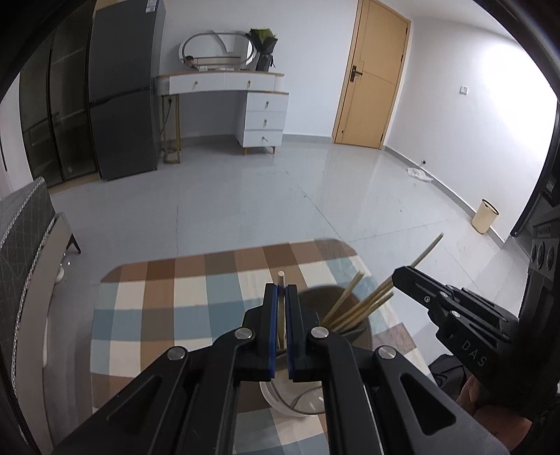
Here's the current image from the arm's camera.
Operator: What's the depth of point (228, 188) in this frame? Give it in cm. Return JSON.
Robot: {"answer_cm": 129.6}
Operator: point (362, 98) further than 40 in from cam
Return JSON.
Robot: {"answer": true}
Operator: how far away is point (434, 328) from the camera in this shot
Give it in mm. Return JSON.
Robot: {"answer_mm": 729}
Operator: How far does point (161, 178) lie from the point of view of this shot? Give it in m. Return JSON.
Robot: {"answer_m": 1.311}
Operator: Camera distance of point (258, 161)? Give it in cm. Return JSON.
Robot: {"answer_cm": 165.1}
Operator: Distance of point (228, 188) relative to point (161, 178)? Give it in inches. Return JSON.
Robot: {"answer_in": 20.2}
